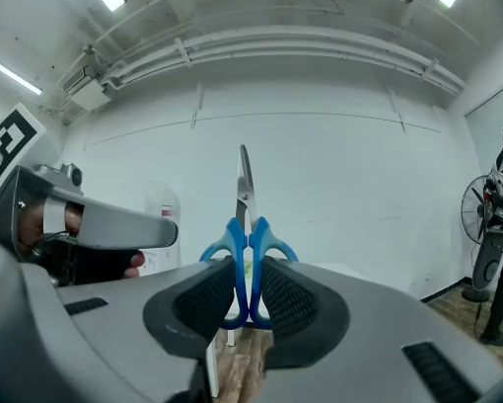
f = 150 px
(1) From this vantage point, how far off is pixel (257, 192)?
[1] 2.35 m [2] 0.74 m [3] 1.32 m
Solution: [3] 1.32 m
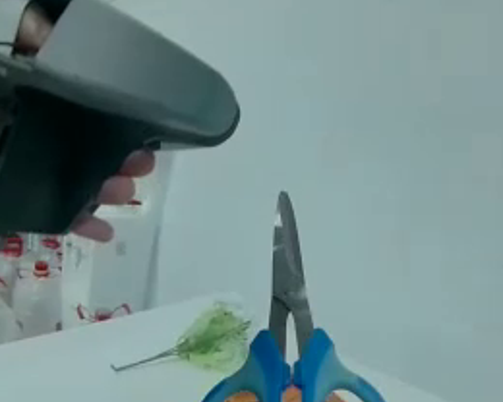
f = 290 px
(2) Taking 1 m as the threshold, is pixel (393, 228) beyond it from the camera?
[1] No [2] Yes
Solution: [1] No
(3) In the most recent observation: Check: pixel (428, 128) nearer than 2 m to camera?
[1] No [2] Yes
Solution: [2] Yes
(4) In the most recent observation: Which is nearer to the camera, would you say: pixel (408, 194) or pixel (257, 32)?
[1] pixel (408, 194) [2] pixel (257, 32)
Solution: [1] pixel (408, 194)
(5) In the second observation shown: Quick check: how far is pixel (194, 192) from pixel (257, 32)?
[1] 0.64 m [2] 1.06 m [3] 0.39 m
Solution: [1] 0.64 m
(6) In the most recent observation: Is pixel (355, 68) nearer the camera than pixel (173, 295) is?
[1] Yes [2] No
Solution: [1] Yes
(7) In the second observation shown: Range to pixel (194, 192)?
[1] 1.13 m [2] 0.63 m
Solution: [1] 1.13 m
